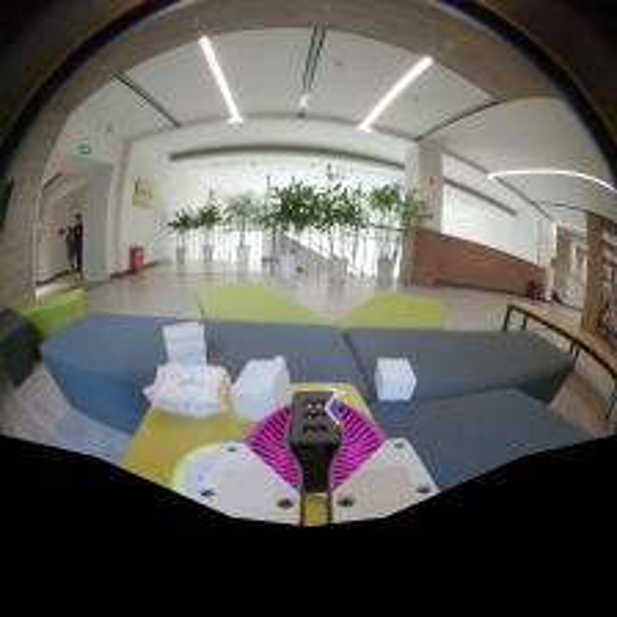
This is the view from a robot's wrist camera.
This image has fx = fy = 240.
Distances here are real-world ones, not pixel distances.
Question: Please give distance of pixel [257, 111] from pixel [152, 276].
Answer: approx. 382.0 centimeters

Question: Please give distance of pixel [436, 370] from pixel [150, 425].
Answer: approx. 73.3 centimeters

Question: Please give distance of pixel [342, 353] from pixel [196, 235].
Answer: approx. 639.1 centimeters

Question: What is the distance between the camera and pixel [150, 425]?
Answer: approx. 31.6 centimeters

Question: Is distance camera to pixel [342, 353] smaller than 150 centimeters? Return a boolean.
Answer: true

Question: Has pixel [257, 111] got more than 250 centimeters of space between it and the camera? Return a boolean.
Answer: true

